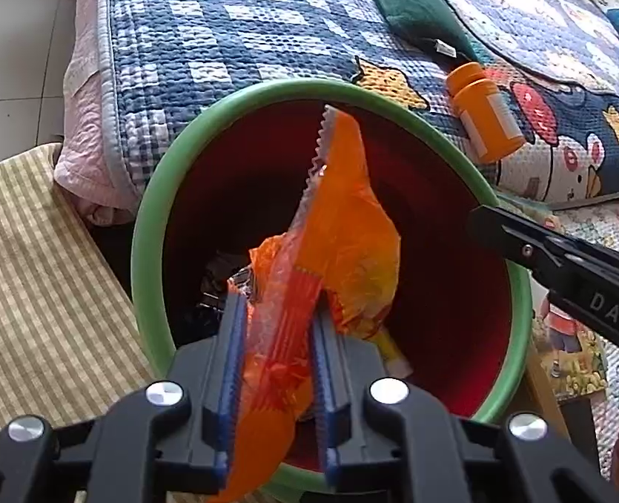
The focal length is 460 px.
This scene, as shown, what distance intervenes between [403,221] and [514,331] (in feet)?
0.44

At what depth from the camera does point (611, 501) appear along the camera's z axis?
0.05 meters

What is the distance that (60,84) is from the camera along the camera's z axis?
0.92 m

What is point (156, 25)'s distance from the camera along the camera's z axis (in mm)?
383

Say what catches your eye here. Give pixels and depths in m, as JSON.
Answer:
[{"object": "green-rimmed red bin", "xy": [200, 140], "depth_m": 0.225}]

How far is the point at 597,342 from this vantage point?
49.8cm

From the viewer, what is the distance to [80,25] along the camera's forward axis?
0.46 meters

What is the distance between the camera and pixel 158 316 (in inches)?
7.91

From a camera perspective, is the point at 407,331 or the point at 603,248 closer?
the point at 603,248

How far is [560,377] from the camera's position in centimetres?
45.0

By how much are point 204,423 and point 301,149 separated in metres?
0.27

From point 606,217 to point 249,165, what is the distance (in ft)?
2.19

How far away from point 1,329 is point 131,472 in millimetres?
265

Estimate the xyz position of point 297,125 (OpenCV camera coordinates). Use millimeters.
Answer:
(-8, -84, 299)

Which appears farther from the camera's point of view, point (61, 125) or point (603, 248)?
point (61, 125)

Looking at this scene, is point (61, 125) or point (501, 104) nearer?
point (501, 104)

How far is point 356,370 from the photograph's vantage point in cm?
9.1

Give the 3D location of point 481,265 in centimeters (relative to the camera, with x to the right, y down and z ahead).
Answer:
(12.5, 1.2, 31.7)
